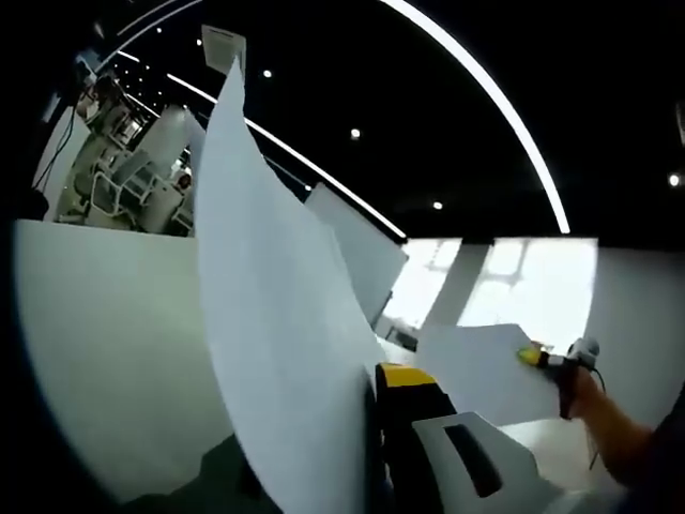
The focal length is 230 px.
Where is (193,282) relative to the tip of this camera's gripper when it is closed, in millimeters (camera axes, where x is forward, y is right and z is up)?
(166, -274, 11)

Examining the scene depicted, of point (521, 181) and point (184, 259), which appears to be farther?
point (521, 181)

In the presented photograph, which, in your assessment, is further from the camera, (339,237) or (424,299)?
(424,299)

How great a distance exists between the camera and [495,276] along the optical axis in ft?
9.019

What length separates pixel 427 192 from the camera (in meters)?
3.457

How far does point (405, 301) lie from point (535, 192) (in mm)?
2852

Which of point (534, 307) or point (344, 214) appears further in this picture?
point (534, 307)

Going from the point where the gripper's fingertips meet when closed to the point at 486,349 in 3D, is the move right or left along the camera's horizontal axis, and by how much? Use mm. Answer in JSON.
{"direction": "right", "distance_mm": 240}

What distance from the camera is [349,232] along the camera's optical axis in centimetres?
145.3

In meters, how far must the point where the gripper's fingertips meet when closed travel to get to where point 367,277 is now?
1.453

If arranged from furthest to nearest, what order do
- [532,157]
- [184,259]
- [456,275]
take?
[456,275], [532,157], [184,259]

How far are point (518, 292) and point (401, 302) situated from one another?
2.199m

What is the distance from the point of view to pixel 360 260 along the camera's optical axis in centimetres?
152.5

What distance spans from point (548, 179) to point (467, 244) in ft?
7.137

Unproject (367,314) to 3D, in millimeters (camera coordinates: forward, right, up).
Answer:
(1624, 35, -414)

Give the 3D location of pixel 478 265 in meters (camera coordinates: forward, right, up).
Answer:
(3.098, 1.755, -0.108)

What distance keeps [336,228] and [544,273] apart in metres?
2.485

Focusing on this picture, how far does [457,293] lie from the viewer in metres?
3.148

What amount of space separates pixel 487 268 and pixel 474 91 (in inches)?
93.00

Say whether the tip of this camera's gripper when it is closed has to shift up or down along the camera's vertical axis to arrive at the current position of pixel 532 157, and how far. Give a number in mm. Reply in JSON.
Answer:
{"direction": "up", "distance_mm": 914}

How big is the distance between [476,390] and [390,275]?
136.6 centimetres

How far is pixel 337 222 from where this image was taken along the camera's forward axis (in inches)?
54.94

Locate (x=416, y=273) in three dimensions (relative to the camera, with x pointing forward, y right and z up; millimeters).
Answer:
(4254, 1038, -302)

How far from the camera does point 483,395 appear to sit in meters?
0.310

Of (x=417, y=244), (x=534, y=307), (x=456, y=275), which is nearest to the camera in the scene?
(x=534, y=307)

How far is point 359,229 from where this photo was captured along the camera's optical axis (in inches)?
58.58

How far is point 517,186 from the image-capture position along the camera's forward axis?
2.216m
